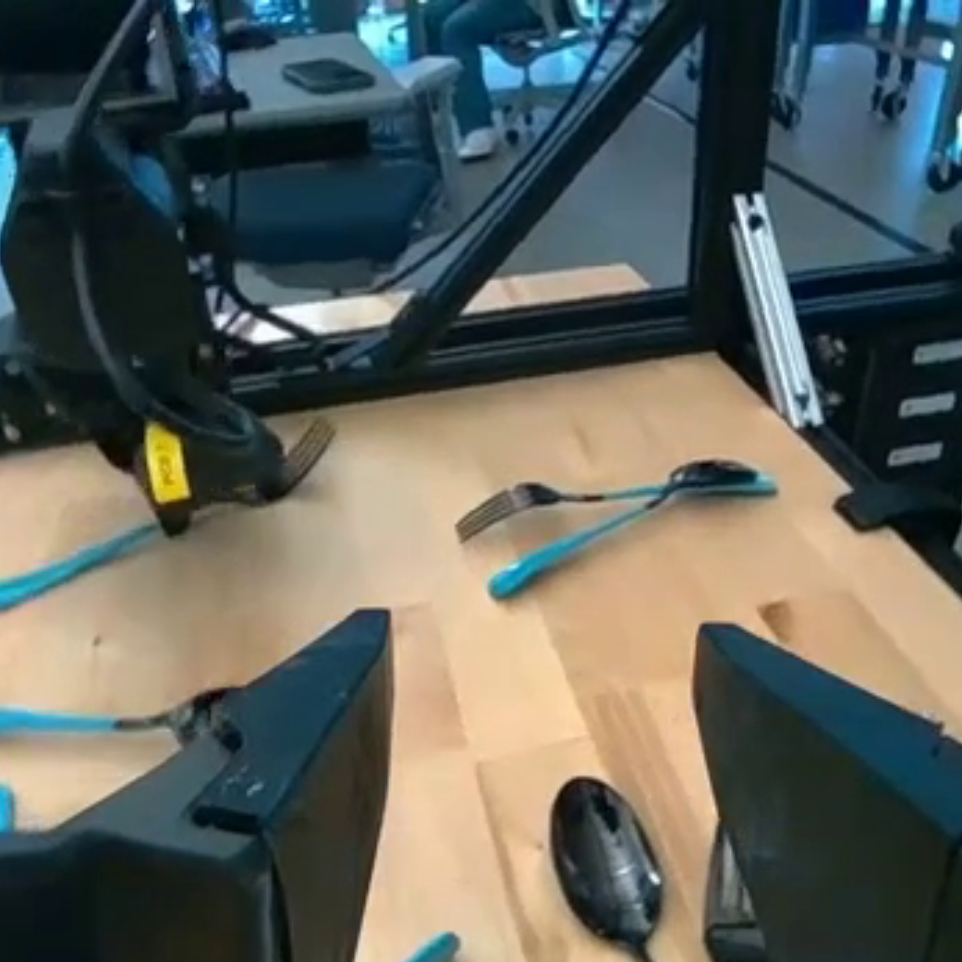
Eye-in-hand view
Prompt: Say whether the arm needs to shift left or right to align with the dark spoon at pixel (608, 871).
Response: right

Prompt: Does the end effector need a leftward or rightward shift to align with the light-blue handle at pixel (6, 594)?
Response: left

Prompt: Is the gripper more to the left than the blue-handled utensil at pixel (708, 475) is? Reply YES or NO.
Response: YES

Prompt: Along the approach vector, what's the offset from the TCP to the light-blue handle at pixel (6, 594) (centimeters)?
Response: 29.6

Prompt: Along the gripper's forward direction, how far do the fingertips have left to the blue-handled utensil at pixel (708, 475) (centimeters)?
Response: 35.6

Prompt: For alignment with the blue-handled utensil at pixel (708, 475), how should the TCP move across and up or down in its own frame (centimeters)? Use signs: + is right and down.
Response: (10.7, 9.0)

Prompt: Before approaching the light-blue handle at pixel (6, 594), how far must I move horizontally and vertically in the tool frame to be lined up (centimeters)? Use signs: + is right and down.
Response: (-24.3, 13.2)

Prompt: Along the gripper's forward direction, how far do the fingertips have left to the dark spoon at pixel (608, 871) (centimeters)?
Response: 13.3

